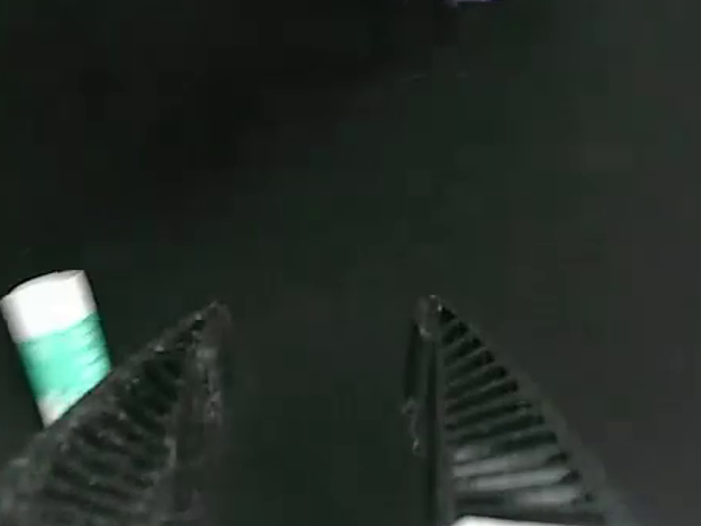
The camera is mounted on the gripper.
**Question:** How far does the green-and-white stick at 53,345 lie from the point of view of this shot, in cm? Answer in a sentence.
**Answer:** In camera coordinates, the green-and-white stick at 53,345 has a depth of 20.9cm.

**Question:** what depth is pixel 242,5 at
Report lengths in cm. Tell me briefly.
**Answer:** The camera depth at pixel 242,5 is 22.4cm.

**Question:** Distance from camera to pixel 650,209 minus distance to pixel 333,7: what is it, in cm? Answer in a sentence.
**Answer:** Along the optical axis, pixel 650,209 is offset behind pixel 333,7 by 6.4cm.

